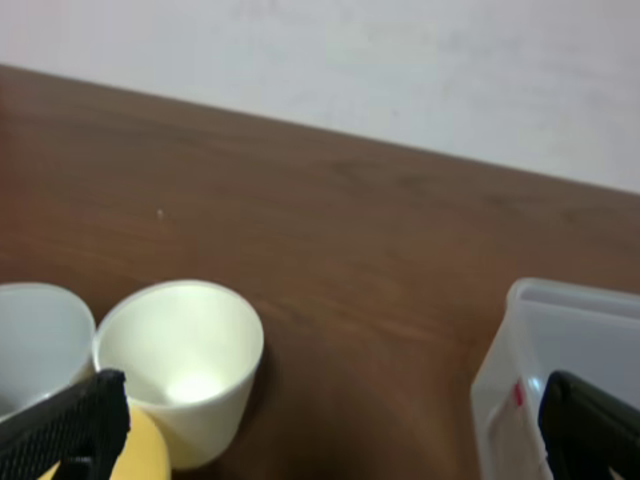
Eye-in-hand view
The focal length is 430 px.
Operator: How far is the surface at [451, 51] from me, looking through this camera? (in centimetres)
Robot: It's roughly 51.2 centimetres from the lens.
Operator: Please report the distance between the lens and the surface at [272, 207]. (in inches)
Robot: Looks like 17.8 inches.
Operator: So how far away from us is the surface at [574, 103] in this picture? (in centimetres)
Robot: It's about 52.3 centimetres away.
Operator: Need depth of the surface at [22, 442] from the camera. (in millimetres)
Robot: 65 millimetres or so.
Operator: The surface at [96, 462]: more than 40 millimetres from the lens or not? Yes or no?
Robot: Yes.
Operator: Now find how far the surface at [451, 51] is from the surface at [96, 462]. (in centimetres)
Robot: That's roughly 54.3 centimetres.
